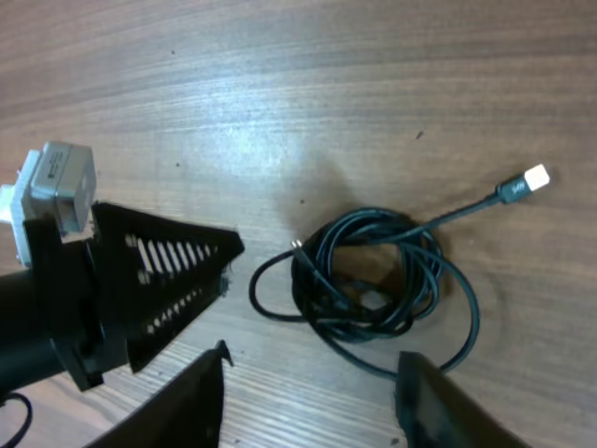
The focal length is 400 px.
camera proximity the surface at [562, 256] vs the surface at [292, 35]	the surface at [562, 256]
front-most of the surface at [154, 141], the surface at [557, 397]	the surface at [557, 397]
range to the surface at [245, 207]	38.6 cm
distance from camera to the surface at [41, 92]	51.7 cm
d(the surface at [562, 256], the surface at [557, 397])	10.1 cm
